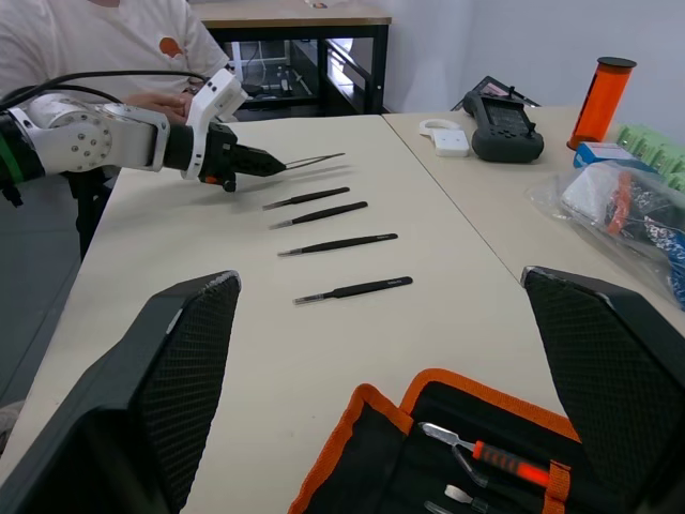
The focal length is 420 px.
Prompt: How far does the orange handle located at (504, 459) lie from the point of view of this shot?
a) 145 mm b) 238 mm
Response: b

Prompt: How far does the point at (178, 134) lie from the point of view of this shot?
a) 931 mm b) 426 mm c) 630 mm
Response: b

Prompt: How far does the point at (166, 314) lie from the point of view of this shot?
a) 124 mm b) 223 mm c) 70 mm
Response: c

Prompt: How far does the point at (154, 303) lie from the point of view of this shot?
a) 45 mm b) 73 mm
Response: b

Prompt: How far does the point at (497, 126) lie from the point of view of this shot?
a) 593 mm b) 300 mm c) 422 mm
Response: a

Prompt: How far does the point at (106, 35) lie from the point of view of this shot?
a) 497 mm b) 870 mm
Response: b

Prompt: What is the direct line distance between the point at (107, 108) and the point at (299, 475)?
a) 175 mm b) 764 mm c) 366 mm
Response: c

